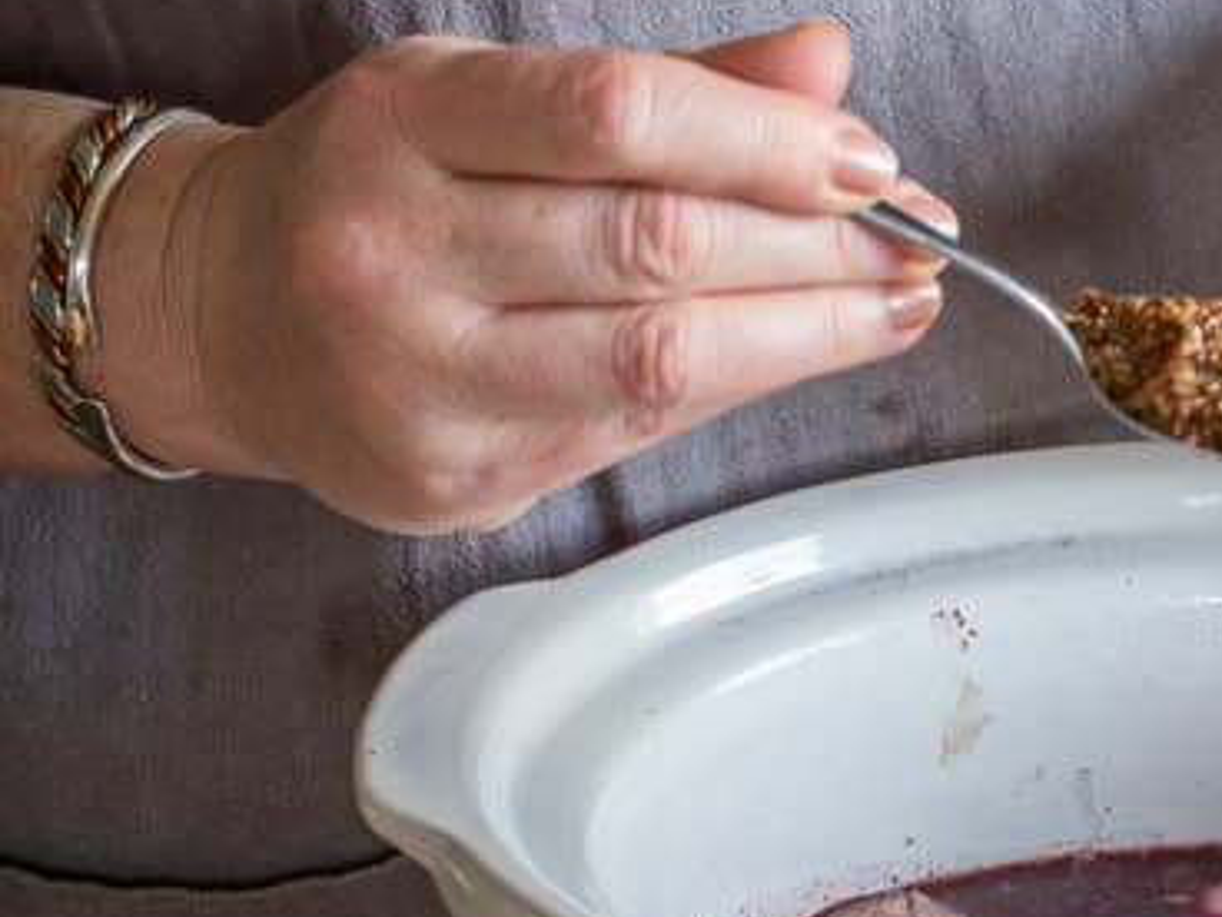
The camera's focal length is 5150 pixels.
The estimated length of the silver bracelet at x=74, y=280 is 0.060m.
The range from the camera to the metal spoon is 0.937m.
